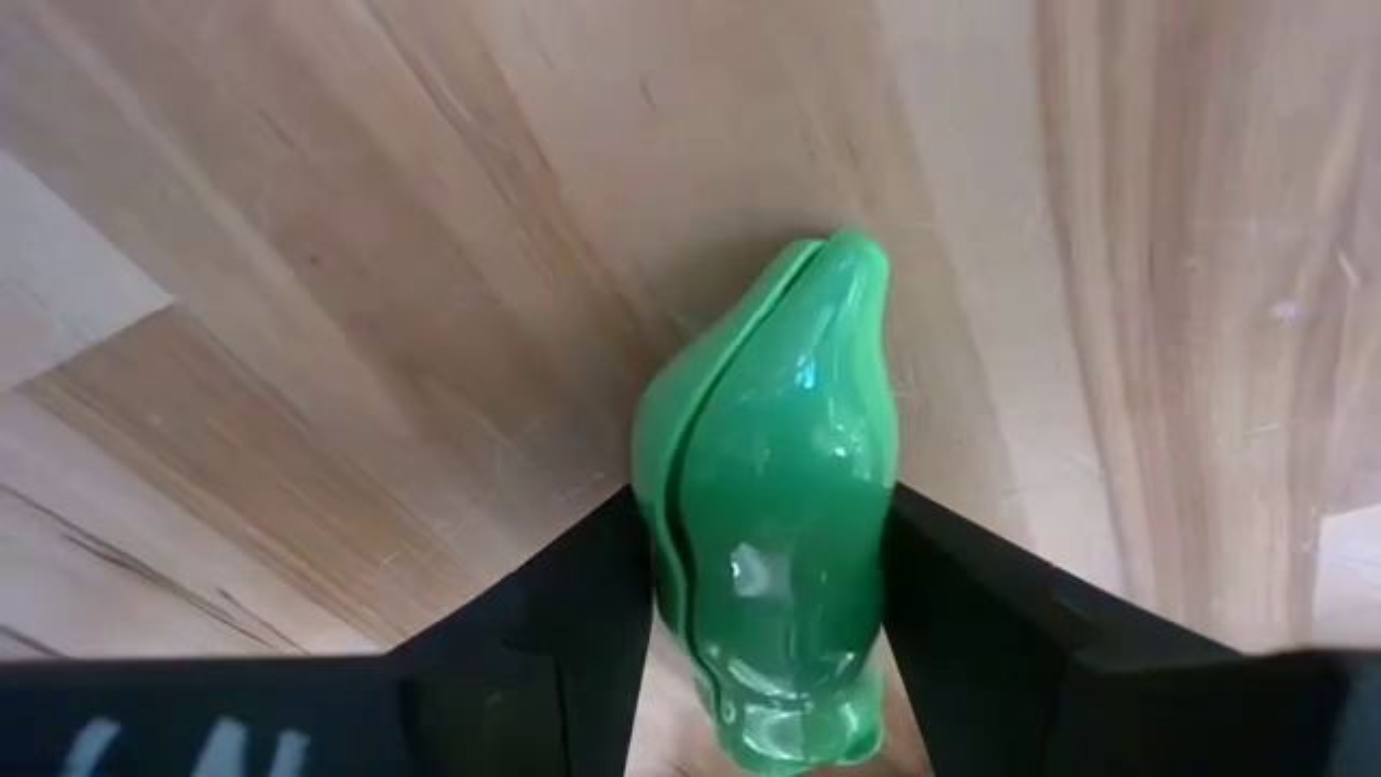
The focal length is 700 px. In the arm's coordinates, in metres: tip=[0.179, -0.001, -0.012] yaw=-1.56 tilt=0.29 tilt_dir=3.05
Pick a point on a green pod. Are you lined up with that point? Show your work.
Green pod: at (771, 475)
Where the gripper would land: (768, 512)
Gap right in the picture ~ -0.002 m
Gap up in the picture ~ 0.023 m
Picture right, in the arm's axes = (cos(yaw), sin(yaw)) = (cos(-1.56), sin(-1.56)) = (0.011, -1.000)
Picture up, in the arm's axes = (-sin(yaw), cos(yaw)) = (1.000, 0.011)
Move = gap right * picture right + gap up * picture up = -0.002 * (0.011, -1.000) + 0.023 * (1.000, 0.011) = (0.023, 0.002) m
New position = tip + move = (0.179, -0.001) + (0.023, 0.002) = (0.202, 0.001) m
Distance to move = sqrt(0.023**2 + 0.002**2) = 0.023 m
Lined up (within 0.02 m)? 0.023 >= 0.02, so no
